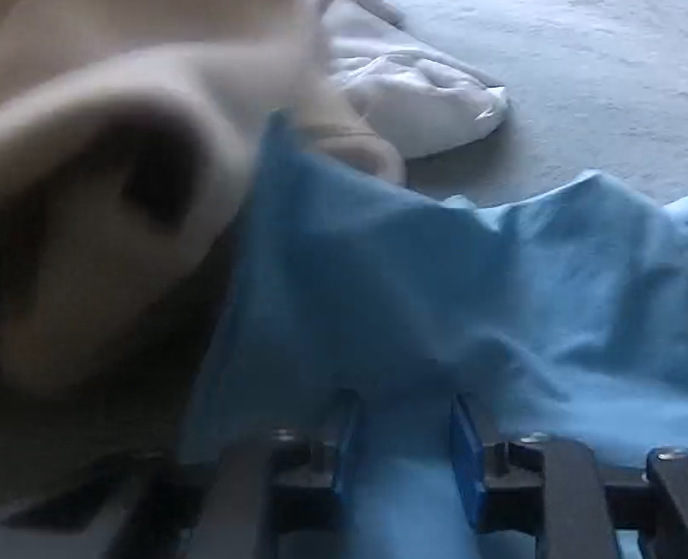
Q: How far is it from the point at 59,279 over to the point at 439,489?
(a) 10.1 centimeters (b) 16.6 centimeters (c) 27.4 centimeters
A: (a) 10.1 centimeters
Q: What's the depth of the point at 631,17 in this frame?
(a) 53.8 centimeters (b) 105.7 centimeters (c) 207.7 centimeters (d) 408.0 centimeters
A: (a) 53.8 centimeters
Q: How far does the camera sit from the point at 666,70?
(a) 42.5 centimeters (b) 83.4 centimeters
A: (a) 42.5 centimeters
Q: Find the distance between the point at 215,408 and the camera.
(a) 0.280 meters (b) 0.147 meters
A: (b) 0.147 meters
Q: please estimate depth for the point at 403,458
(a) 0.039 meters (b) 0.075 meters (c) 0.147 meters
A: (c) 0.147 meters
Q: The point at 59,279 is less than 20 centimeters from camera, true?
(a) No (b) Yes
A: (b) Yes
